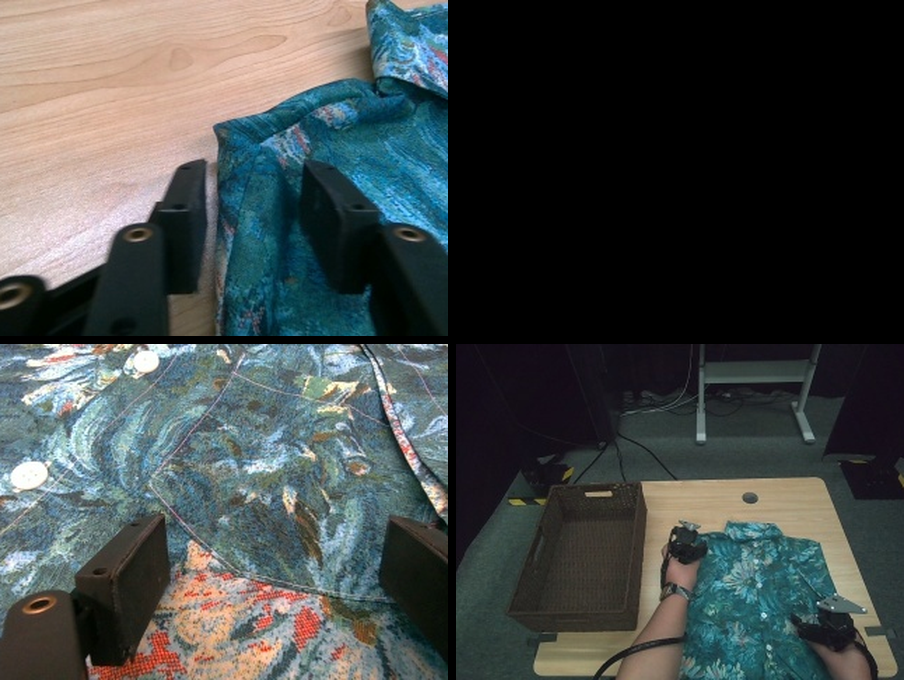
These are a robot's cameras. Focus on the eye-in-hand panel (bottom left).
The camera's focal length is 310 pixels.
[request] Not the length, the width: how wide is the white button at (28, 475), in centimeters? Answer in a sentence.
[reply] To fit around the white button at (28, 475), the fingers should spread 1.9 centimeters.
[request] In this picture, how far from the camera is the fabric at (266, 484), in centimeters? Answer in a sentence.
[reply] From the lens, the fabric at (266, 484) is about 14.1 centimeters away.
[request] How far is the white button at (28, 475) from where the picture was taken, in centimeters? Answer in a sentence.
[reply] The range from the camera to the white button at (28, 475) is 14.9 centimeters.
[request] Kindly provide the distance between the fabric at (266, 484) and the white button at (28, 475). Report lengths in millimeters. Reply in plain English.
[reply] Straight-line distance, the fabric at (266, 484) to the white button at (28, 475): 117 millimeters.
